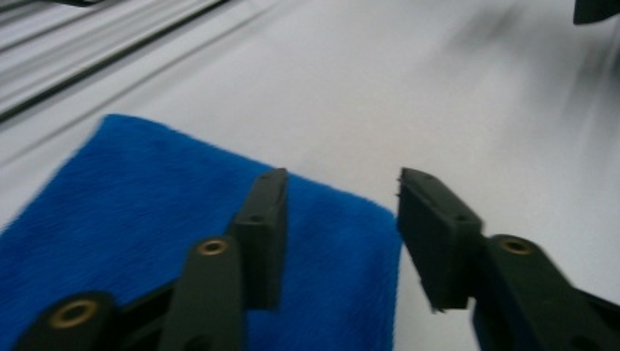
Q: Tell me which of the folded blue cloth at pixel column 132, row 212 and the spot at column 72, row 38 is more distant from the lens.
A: the spot at column 72, row 38
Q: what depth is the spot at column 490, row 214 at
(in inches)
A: about 7.0 in
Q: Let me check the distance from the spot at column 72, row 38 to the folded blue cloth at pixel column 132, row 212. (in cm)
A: about 14.0 cm
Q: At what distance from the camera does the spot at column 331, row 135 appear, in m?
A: about 0.191 m
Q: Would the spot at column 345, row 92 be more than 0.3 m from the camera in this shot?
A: nope
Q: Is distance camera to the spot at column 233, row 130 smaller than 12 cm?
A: nope
